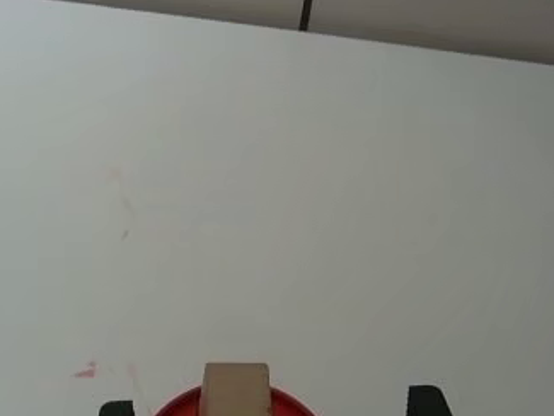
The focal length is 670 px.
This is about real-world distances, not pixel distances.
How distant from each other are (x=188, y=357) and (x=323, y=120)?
0.485 ft

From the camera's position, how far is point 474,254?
0.962 ft

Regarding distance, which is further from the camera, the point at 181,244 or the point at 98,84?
the point at 98,84

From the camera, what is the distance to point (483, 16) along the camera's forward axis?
389 mm

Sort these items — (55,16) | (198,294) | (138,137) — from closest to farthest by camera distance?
1. (198,294)
2. (138,137)
3. (55,16)

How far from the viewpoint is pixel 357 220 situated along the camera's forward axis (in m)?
0.298

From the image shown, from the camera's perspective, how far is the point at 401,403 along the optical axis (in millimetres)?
241

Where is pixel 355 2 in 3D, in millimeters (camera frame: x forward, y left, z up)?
(386, -44, 116)

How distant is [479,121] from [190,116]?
15.0 cm

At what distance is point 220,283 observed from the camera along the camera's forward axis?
26.7 cm

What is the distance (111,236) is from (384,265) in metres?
0.114

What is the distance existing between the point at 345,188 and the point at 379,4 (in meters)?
0.133

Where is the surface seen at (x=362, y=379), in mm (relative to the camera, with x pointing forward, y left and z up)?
(246, -31, -63)

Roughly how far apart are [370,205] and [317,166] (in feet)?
0.105

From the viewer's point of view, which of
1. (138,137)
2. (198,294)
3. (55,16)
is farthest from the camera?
(55,16)

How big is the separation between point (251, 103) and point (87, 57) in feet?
0.286

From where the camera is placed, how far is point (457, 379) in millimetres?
250

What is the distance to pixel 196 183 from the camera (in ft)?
0.980

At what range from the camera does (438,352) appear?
258 millimetres

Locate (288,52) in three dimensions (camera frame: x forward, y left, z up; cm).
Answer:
(37.0, -0.6, 8.5)

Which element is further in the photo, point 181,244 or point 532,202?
point 532,202

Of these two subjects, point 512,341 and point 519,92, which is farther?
point 519,92

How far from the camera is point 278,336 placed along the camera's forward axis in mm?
254
